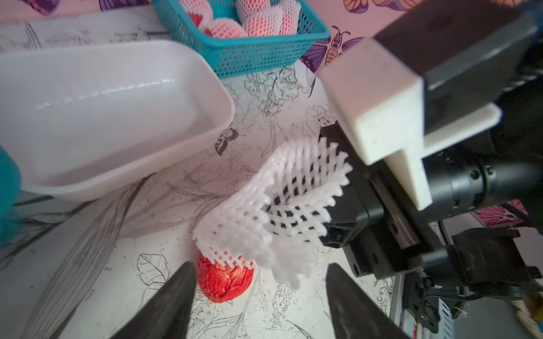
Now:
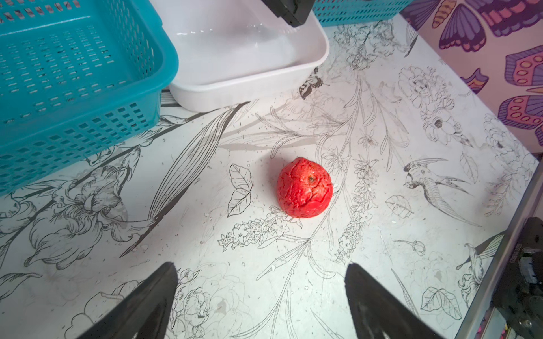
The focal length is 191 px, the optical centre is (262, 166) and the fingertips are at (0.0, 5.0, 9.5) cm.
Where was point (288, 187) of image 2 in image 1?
[205, 277]
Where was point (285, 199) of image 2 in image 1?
[204, 290]
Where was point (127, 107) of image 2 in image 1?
out of view
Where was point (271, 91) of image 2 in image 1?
[180, 158]
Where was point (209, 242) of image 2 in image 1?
out of view
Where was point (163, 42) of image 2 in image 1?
out of view
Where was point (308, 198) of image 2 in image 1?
[227, 286]
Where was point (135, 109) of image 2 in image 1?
out of view
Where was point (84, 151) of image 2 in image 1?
out of view
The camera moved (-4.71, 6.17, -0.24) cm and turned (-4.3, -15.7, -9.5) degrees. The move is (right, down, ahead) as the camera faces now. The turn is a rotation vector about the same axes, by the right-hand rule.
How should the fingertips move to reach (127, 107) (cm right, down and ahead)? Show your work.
Match in image 1: out of view, so can't triangulate
Depth by eye ≈ 17.9 cm
Right of the camera ≈ -12.6 cm
Down from the camera ≈ -5.2 cm
Offset = (right, down, depth) − fingertips = (-12.6, -5.2, 17.9) − (0.0, 5.0, 9.5) = (-12.6, -10.2, 8.4) cm
If I closed now, would that point be between the fingertips? no
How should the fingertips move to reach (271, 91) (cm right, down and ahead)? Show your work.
Match in image 1: (180, 158)
Lens distortion: small, but non-square pixels can throw off triangulation
Depth by eye ≈ 28.4 cm
Right of the camera ≈ 1.4 cm
Down from the camera ≈ -10.5 cm
Offset = (right, down, depth) − fingertips = (1.4, -10.5, 28.4) − (0.0, 5.0, 9.5) = (1.4, -15.5, 18.9) cm
If I closed now, would that point be between the fingertips? no
